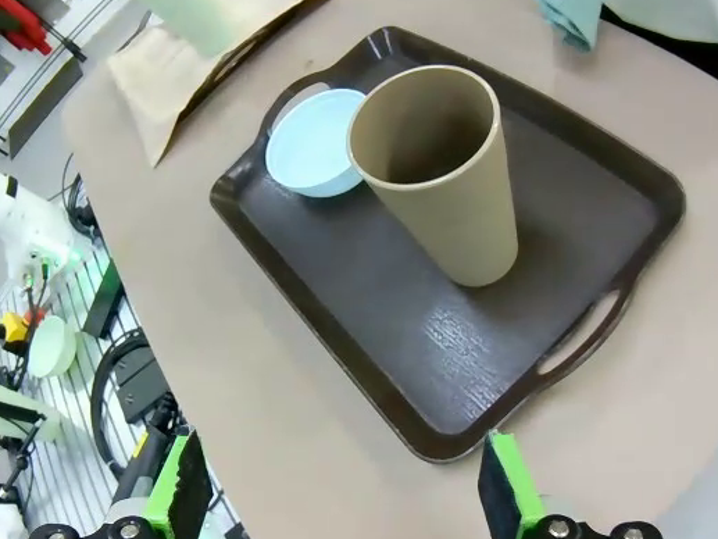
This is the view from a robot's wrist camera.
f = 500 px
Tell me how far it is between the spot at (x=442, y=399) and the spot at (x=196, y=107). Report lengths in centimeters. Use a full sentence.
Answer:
The estimated distance from the spot at (x=196, y=107) to the spot at (x=442, y=399) is 52.2 cm.
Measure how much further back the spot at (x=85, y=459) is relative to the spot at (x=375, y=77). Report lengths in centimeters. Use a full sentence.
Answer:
The extra depth of the spot at (x=85, y=459) over the spot at (x=375, y=77) is 15.0 cm.
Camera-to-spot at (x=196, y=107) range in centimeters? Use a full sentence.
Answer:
The distance from the camera to the spot at (x=196, y=107) comes out to 65.4 cm.
